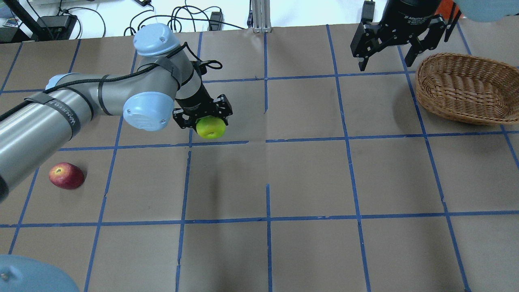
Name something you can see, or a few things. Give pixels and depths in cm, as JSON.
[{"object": "red apple", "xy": [64, 175], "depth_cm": 80.5}, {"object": "wicker basket", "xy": [472, 89], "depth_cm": 89.9}, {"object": "aluminium frame post", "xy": [261, 8], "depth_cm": 96.7}]
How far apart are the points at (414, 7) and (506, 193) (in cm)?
66.8
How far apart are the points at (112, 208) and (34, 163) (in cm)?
47.8
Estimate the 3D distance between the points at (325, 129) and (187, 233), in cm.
50.9
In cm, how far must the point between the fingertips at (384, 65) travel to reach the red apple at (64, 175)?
87.6
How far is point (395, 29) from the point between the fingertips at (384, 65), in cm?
12.3
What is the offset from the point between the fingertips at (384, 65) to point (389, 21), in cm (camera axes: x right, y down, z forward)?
-4.4, -3.6, -11.7
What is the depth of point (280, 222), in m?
0.78
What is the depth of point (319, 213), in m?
0.78
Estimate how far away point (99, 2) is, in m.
1.31
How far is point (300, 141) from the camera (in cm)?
87.5
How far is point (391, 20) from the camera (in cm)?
44.5
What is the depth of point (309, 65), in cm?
99.3
